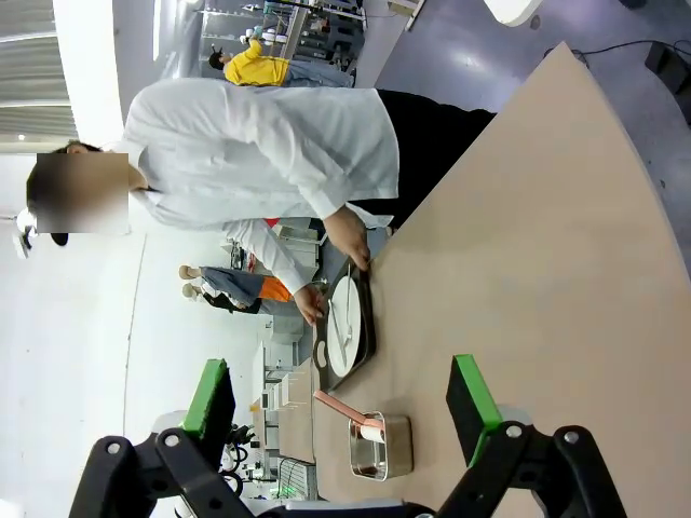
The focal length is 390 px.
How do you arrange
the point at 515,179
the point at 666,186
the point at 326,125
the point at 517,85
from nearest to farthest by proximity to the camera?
the point at 515,179, the point at 326,125, the point at 666,186, the point at 517,85

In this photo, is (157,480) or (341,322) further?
(341,322)

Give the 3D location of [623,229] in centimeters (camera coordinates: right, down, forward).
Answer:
(26.3, -3.3, 30.7)

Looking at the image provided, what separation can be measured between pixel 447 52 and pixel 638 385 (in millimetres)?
2392

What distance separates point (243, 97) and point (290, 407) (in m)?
1.97

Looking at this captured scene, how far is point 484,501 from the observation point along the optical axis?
71 millimetres

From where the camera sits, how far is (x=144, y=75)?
313.6 centimetres

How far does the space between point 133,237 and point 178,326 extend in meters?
1.37

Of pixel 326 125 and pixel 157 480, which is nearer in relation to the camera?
pixel 157 480

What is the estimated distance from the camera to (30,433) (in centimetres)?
339.7

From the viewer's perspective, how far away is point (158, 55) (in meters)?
3.25

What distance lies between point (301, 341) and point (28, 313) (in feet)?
12.73

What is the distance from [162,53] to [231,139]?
3.59m

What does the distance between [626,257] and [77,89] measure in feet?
12.71

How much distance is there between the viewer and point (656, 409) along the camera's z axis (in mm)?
243

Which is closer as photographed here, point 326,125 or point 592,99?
point 592,99

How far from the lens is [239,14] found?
3.75 meters

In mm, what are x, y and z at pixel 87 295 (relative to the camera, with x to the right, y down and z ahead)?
(-3366, 400, 4293)

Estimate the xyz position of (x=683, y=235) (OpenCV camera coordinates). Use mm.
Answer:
(955, -81, 814)

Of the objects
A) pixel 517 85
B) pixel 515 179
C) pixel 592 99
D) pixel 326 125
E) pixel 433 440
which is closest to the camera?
pixel 592 99

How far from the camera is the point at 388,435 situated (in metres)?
0.61

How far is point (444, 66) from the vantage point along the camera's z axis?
217.7 centimetres

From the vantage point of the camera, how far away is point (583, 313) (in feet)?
1.14
